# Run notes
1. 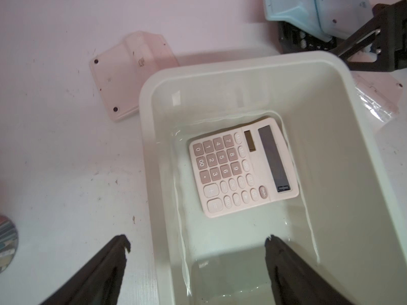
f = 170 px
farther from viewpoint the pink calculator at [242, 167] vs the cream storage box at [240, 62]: The pink calculator
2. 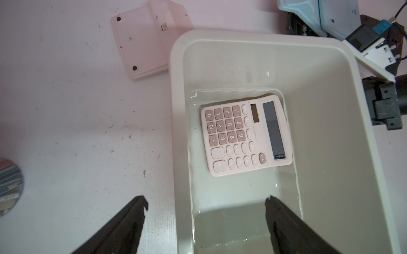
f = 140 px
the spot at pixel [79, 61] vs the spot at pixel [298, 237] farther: The spot at pixel [79, 61]
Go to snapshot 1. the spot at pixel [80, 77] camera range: 29.5 cm
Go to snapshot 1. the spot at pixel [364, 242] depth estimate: 18.3 cm
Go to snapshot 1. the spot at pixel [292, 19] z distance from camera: 30.0 cm
